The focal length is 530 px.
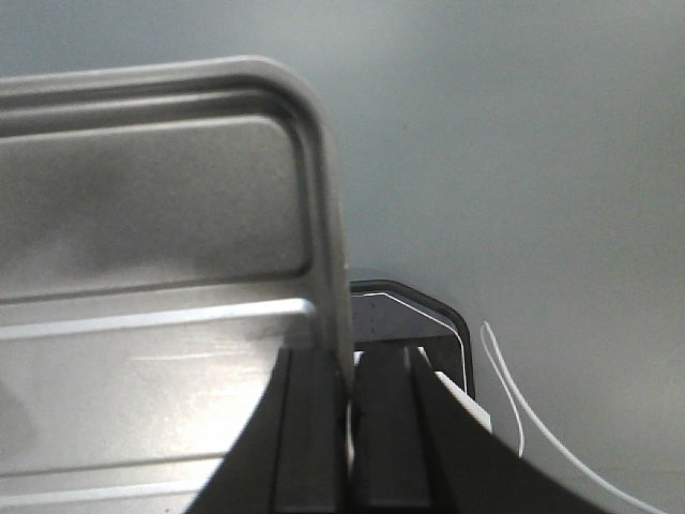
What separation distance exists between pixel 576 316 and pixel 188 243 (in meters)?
1.056

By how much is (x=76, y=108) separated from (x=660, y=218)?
116.7 cm

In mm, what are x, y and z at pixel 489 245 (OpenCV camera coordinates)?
(287, 13, 1015)

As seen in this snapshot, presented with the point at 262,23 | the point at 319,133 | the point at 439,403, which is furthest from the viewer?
the point at 262,23

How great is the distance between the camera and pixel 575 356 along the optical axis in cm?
105.0

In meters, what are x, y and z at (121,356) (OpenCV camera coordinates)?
(-0.053, 0.028, 0.129)

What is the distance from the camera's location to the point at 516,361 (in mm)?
1042

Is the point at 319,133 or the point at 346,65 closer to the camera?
the point at 319,133

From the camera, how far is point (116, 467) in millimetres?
141

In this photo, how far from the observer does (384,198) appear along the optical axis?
3.282ft

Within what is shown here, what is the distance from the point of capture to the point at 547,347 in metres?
1.046

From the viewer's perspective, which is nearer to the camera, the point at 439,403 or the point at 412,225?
the point at 439,403

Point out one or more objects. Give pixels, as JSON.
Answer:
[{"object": "white cable", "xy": [519, 399]}]

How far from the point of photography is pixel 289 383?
0.100 m

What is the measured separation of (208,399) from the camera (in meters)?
0.137

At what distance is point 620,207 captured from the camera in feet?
3.435

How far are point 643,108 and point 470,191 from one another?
359 millimetres

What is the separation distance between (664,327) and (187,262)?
1.178 m
